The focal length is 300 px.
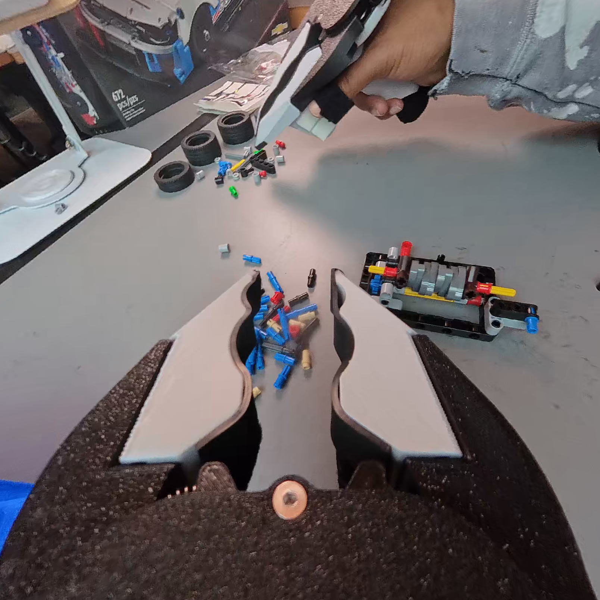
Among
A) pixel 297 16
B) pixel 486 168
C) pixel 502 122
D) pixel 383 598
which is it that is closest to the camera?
pixel 383 598

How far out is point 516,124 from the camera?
31.6cm

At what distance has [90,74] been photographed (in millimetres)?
420

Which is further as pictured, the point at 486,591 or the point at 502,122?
the point at 502,122

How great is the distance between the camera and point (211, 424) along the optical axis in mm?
68

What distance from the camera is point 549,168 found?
268 mm

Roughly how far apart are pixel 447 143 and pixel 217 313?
12.76 inches

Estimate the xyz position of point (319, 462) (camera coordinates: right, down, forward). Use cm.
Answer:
(1.1, 8.8, 16.1)

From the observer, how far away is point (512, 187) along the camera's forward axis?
0.262m

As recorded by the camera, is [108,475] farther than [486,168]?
No

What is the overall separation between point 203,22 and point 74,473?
635 millimetres

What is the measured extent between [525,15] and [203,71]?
0.475 m

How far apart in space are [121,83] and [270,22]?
0.299 metres

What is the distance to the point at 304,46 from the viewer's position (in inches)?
10.29

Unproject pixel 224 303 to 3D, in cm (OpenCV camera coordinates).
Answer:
(-2.8, 0.1, 11.1)

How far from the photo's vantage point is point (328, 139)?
1.181 feet

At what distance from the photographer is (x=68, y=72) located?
414 millimetres

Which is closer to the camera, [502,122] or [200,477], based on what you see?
[200,477]

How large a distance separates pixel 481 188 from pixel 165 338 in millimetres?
295

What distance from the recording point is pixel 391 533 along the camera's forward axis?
4.7cm

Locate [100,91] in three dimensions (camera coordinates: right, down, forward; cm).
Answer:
(-28.3, -29.3, 43.7)

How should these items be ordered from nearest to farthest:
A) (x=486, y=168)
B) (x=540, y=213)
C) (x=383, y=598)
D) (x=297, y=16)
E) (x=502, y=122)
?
1. (x=383, y=598)
2. (x=540, y=213)
3. (x=486, y=168)
4. (x=502, y=122)
5. (x=297, y=16)

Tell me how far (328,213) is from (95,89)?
0.408 m
